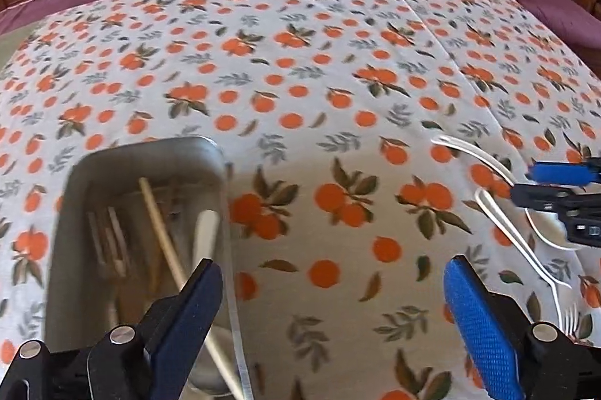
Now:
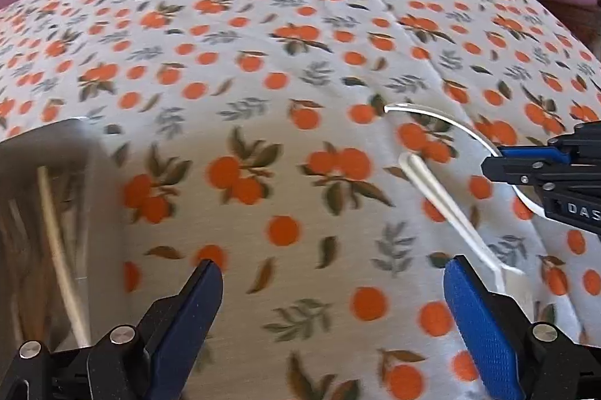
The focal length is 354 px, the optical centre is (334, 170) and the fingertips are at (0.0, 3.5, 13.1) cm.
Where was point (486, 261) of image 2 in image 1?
[545, 280]
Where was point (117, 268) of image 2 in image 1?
[233, 278]
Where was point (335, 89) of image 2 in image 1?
[417, 131]
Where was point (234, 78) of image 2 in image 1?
[327, 113]
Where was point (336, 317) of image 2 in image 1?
[432, 321]
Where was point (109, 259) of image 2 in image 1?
[226, 269]
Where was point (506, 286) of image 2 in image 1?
[558, 299]
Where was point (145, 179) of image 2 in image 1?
[254, 198]
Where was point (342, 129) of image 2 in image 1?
[426, 167]
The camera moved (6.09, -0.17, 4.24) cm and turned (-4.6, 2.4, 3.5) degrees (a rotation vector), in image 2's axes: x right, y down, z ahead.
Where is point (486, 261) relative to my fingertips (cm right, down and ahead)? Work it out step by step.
Match in image 1: (545, 280)
Lens distortion: too large to triangulate
Depth ≈ 19.5 cm
Right of the camera ≈ 9.2 cm
Down from the camera ≈ 5.5 cm
Offset = (right, down, depth) − fingertips = (9.2, 5.5, 19.5) − (0.0, 3.5, 13.1) = (9.2, 2.0, 6.4) cm
Is that point where the fingertips would close? no
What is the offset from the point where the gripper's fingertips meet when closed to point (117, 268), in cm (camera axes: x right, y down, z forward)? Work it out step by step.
Match in image 1: (233, 278)
Lens distortion: too large to triangulate
Depth ≈ 17.3 cm
Right of the camera ≈ -12.7 cm
Down from the camera ≈ 5.7 cm
Offset = (right, down, depth) − fingertips = (-12.7, 5.7, 17.3) − (0.0, 3.5, 13.1) = (-12.7, 2.2, 4.2) cm
Is that point where the fingertips would close? no
